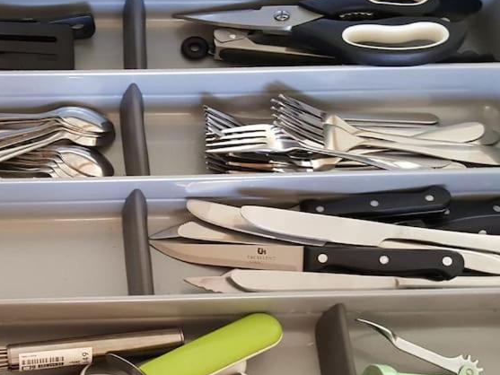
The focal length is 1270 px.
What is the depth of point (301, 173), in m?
0.86
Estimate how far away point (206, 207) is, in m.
0.86
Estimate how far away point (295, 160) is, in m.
0.89
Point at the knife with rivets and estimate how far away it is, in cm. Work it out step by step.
Location: (319, 258)
Endpoints: (151, 245), (462, 264)
Span in pixels = sqrt((462 - 151)^2 + (264 - 245)^2) = 312 px
Actual span ≈ 20.7 cm
Distance = focal length * actual span / span in pixels = 1270 * 20.7 / 312 = 84.3 cm
